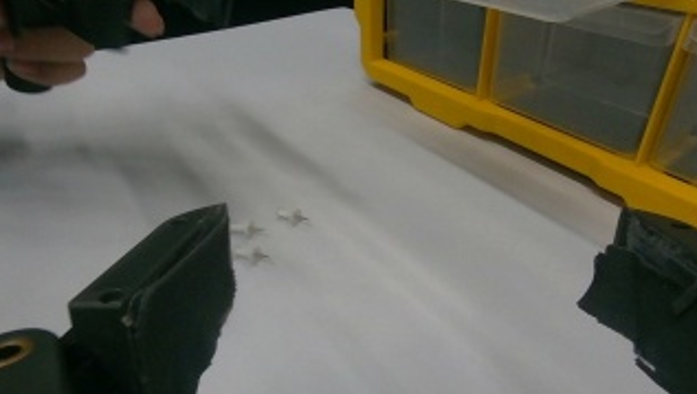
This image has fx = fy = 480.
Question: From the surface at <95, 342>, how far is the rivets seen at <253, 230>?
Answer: 203 millimetres.

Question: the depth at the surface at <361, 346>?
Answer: 200 millimetres.

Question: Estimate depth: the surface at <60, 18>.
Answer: 192 millimetres.

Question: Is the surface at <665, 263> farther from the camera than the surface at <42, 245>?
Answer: No.

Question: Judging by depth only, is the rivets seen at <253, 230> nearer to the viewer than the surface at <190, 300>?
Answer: No.

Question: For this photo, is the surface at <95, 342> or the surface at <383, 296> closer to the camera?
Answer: The surface at <95, 342>.

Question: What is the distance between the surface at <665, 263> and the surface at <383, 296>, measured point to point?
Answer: 156 millimetres.

